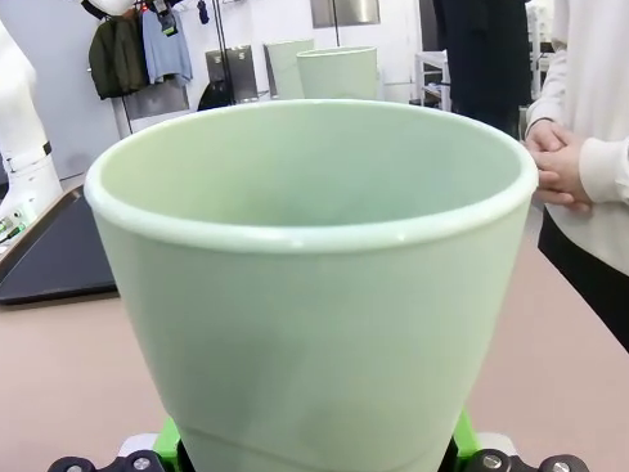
**What distance separates the cup located at (314, 318) from the camera?**
0.2 feet

**The surface at (28, 25) is how far from the camera?**
11.4 feet

**What's the spatial distance between the surface at (288, 39) and the cup located at (314, 318)?**
14.3 feet

**Can you see whether the surface at (288, 39) or the surface at (296, 124) is farther from the camera?**
the surface at (288, 39)

